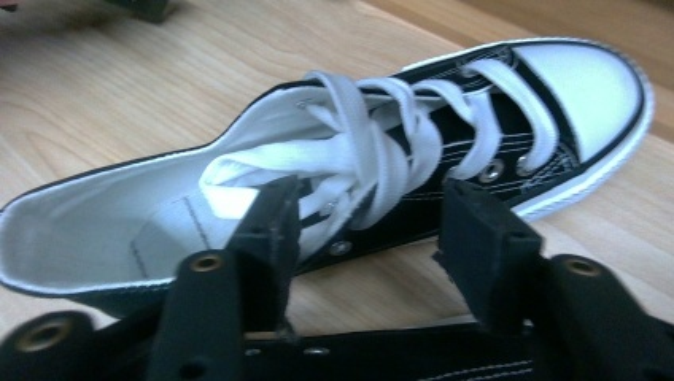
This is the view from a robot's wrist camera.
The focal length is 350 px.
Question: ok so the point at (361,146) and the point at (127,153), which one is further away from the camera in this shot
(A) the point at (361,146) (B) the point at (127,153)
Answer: B

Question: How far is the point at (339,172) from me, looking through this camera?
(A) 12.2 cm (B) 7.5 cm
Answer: A

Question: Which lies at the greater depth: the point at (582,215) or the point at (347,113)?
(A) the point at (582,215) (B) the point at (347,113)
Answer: A

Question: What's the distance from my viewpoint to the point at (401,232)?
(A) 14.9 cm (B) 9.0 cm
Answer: A

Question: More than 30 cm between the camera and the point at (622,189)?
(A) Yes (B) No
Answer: B

